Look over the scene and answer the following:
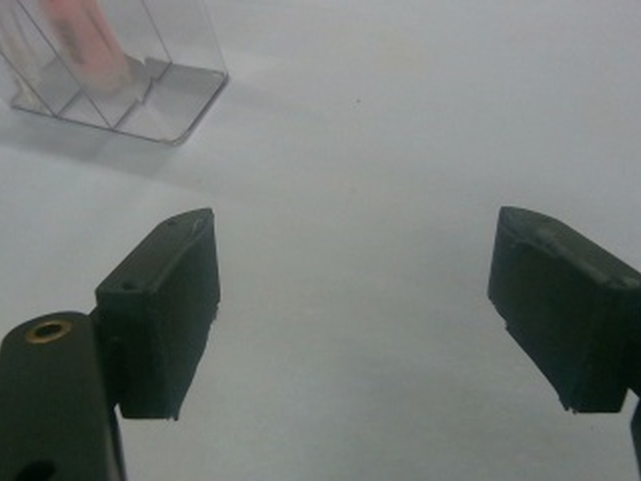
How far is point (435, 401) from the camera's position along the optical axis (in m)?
0.14

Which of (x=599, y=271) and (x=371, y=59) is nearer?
(x=599, y=271)

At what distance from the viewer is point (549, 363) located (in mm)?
83

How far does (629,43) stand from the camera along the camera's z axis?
8.95 inches

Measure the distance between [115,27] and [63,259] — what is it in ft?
0.33

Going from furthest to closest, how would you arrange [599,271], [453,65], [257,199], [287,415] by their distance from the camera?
[453,65] > [257,199] > [287,415] > [599,271]

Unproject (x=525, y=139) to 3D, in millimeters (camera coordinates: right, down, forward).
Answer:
(96, -47, 201)

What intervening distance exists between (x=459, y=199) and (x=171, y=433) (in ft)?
0.47

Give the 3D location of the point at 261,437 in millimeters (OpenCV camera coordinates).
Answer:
(-20, 66, 145)

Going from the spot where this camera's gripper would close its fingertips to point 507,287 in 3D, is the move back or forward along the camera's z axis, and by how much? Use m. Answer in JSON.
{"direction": "back", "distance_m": 0.018}

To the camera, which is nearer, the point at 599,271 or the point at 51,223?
the point at 599,271

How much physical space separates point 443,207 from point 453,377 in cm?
7.2

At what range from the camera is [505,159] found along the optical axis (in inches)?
7.73

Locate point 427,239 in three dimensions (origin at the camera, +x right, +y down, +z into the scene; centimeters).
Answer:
(4.4, 0.0, 17.9)

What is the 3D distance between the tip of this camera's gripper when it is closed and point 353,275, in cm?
6.2

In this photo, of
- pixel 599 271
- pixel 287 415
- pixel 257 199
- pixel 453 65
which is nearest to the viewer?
pixel 599 271

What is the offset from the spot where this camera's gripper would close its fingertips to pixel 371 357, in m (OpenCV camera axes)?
(0.009, 0.033, 0.043)

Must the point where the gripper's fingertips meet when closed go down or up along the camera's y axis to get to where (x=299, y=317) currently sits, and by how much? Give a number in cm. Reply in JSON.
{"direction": "down", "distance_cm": 2.1}

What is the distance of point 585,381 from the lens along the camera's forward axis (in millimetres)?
75

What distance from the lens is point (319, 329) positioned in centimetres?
16.3

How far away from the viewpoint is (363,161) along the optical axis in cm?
20.4

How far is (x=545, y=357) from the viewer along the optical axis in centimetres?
8.4

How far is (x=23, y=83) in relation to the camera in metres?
0.23

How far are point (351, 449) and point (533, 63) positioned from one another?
210mm

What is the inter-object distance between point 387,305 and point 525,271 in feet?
0.27

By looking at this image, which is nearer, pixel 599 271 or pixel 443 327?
pixel 599 271
